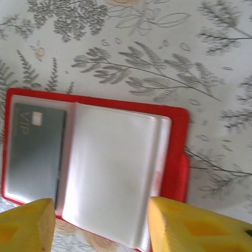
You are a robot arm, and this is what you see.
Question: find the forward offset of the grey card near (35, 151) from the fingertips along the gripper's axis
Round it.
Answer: around 4 inches

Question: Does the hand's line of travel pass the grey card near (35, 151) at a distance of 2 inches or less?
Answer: no

